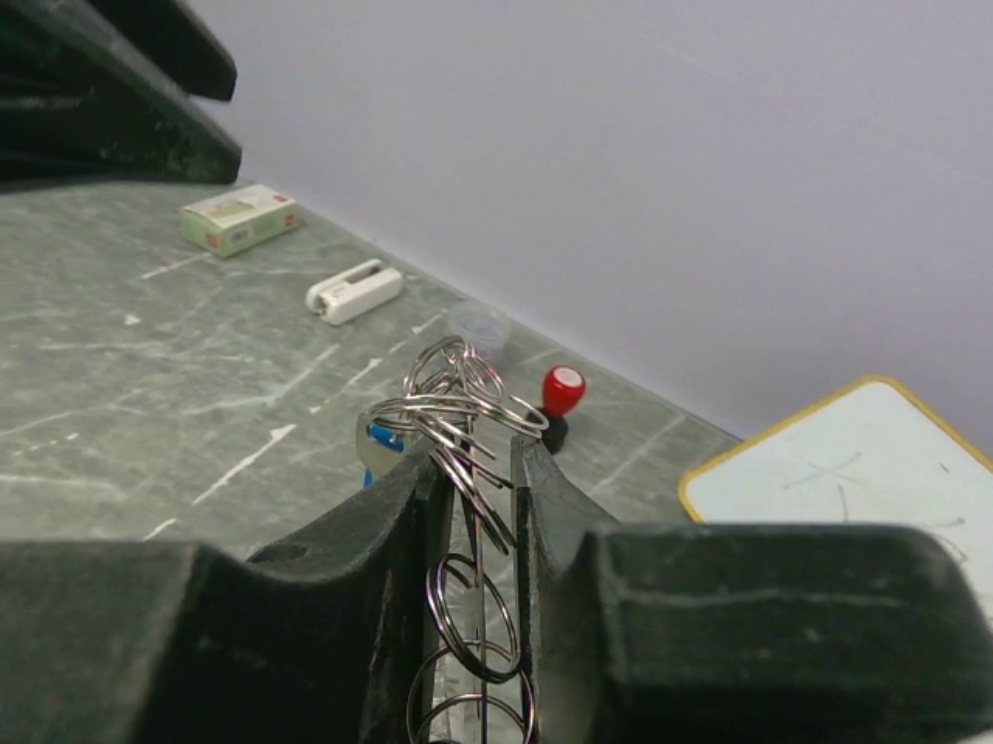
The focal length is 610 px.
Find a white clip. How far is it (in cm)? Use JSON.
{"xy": [346, 295], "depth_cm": 58.7}
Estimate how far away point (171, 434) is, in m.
0.442
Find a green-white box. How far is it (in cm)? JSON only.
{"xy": [228, 223], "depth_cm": 60.8}
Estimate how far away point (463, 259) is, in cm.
70.8
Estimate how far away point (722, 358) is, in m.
0.631
